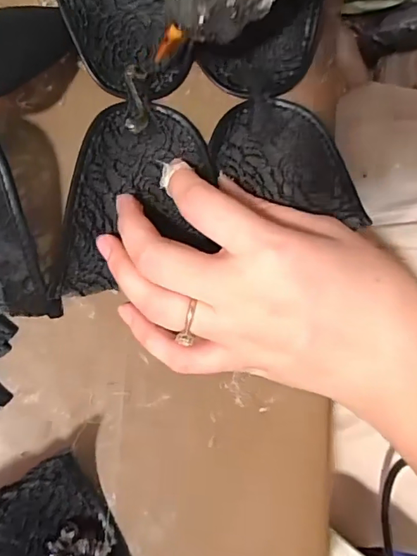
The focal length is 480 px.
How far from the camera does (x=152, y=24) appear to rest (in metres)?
0.259

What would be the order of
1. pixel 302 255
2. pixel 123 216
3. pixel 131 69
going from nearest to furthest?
pixel 302 255, pixel 123 216, pixel 131 69

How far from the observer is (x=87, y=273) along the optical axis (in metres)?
0.242

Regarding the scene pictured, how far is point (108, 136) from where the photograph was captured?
0.833 feet

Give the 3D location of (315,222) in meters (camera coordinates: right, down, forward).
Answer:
(0.050, -0.028, 0.237)

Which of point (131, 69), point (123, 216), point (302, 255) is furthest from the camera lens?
point (131, 69)

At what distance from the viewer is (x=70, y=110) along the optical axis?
0.253m

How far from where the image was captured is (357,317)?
0.210 meters

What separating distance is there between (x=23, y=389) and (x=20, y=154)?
4.86 inches

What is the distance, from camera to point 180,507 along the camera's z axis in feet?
0.794

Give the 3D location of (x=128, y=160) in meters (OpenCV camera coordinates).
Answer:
(-0.044, -0.065, 0.256)

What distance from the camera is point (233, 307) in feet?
0.694

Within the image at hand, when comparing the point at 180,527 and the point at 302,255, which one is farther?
the point at 180,527

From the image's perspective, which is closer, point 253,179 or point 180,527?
point 180,527

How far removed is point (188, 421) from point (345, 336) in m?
0.087

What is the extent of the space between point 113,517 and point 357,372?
0.424ft

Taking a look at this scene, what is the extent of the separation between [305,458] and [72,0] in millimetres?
267

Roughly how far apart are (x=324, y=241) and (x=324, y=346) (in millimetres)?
45

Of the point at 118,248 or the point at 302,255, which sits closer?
the point at 302,255

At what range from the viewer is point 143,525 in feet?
0.784

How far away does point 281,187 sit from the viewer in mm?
268

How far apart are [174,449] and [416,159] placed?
0.938 ft

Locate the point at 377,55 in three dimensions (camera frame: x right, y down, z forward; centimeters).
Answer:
(35.8, -47.7, 103.0)
